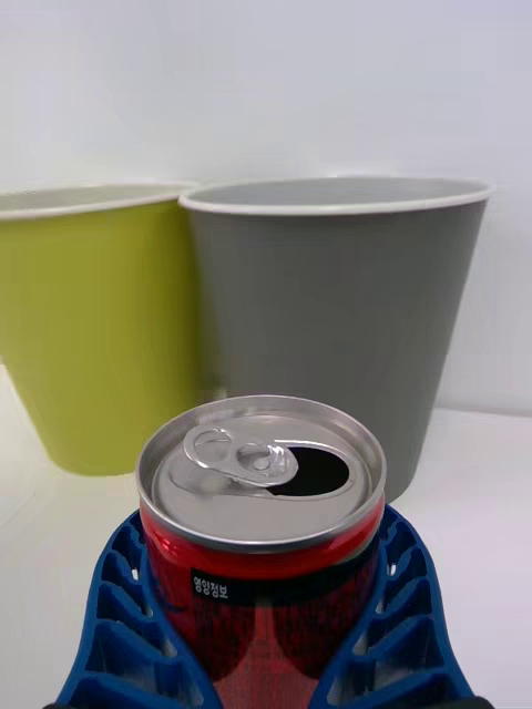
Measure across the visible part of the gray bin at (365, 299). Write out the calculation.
Real size ≈ 16.9 cm
Opposite edges: (203, 281), (448, 345)
Size in the image = √((448 - 203)² + (345 - 281)²) = 253 px
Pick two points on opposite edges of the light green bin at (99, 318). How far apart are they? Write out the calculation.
Real size ≈ 28.3 cm
Opposite edges: (90, 187), (107, 473)
Size in the image = √((107 - 90)² + (473 - 187)²) = 287 px
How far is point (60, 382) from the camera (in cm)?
33.8
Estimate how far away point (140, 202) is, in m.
0.286
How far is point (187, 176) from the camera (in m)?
0.424
